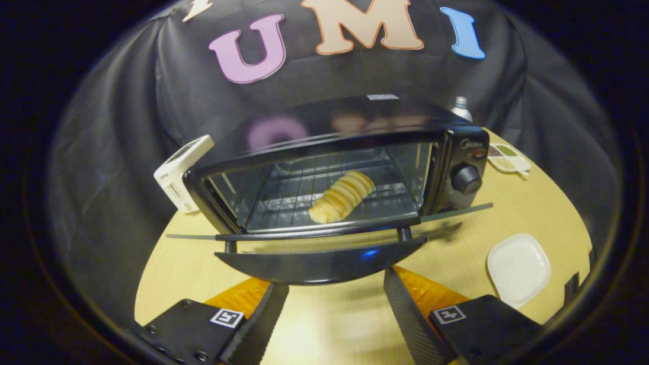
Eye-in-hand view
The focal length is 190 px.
Operator: Which sits in front relative to the camera, the table at x=488, y=211 or the black toaster oven at x=459, y=146?
Robot: the black toaster oven
Operator: For the log: distance between the yellow ridged bread roll at x=341, y=197 and the spot at pixel x=374, y=268?
Robot: 13.7 centimetres
Operator: Need the farther of the spot at pixel x=270, y=275 and the yellow ridged bread roll at x=341, y=197 from the camera.
Robot: the yellow ridged bread roll at x=341, y=197
